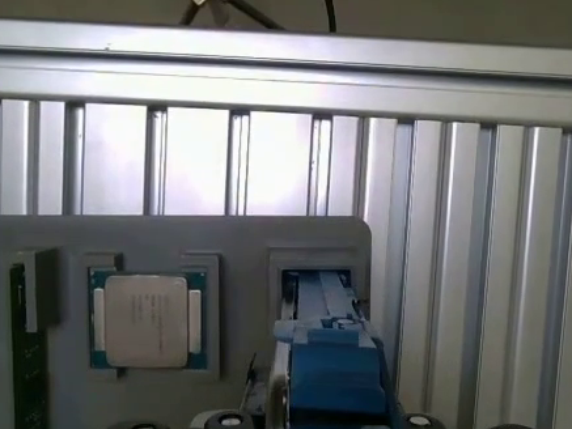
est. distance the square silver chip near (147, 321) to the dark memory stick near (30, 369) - 6 centimeters
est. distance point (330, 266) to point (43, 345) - 14 centimeters
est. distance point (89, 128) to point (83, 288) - 8 centimeters
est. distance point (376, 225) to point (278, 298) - 6 centimeters
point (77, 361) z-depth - 24 centimeters
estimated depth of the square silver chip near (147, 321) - 23 centimeters
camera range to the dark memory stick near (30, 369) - 22 centimeters
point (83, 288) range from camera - 23 centimeters
